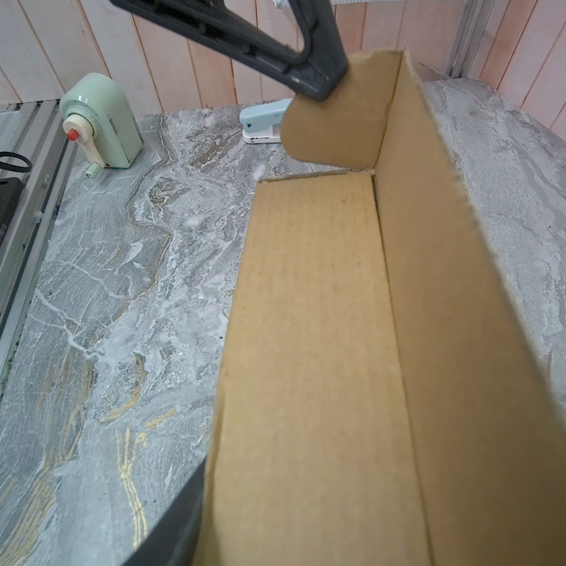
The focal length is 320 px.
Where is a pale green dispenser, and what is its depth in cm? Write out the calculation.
Location: (100, 124)
Endpoints: (67, 135), (131, 112)
Size in the image = √((131 - 67)² + (135 - 112)²) = 68 px
Real size ≈ 8.2 cm
Distance = focal length × real size / size in the image = 320 × 8.2 / 68 = 38.6 cm
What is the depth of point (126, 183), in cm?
40.4
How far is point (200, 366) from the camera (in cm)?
26.3
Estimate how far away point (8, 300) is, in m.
0.299
